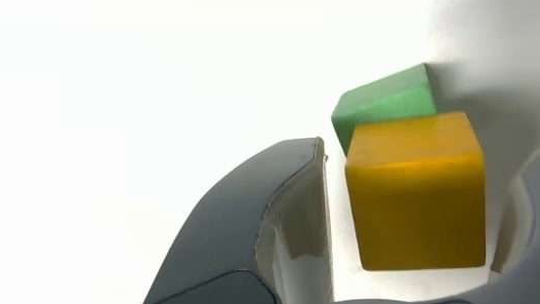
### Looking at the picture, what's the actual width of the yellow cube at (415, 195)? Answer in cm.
3.8 cm

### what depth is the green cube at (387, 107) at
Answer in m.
0.151 m

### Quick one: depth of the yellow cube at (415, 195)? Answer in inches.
4.6 in

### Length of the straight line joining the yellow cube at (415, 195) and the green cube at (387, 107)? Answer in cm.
4.7 cm

